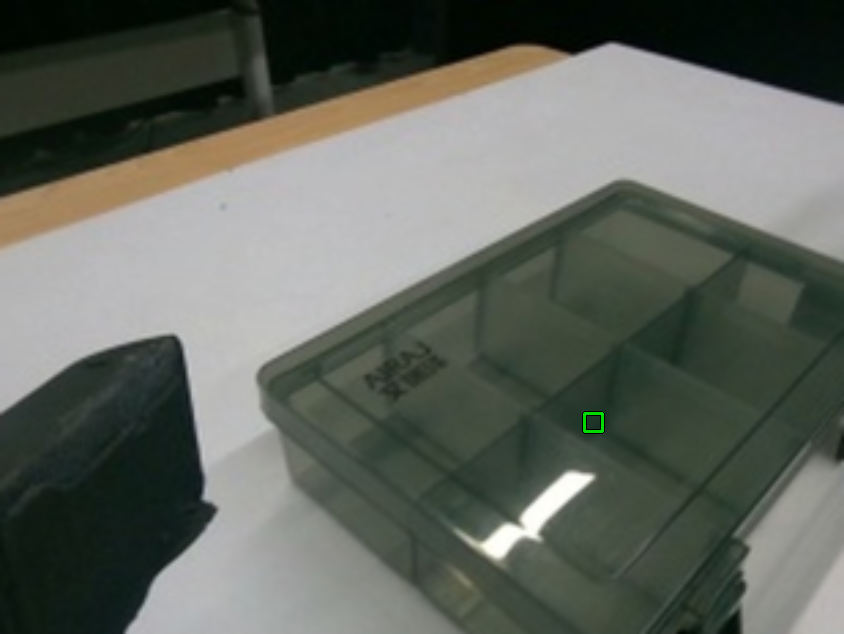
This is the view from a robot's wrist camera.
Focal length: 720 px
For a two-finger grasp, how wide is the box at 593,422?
I'd say 0.138 m.

